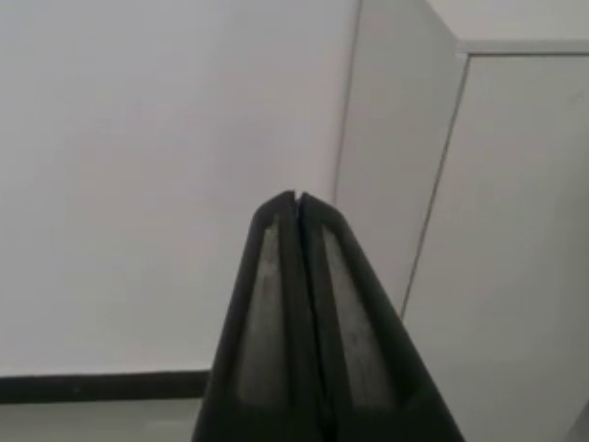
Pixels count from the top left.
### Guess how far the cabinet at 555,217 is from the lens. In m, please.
0.461 m

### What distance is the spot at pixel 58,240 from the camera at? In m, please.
0.700 m

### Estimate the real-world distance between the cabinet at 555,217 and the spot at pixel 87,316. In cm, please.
57.0 cm

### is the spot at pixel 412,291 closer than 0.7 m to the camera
Yes

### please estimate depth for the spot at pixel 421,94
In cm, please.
42.9 cm

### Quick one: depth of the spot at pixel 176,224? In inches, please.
28.1 in

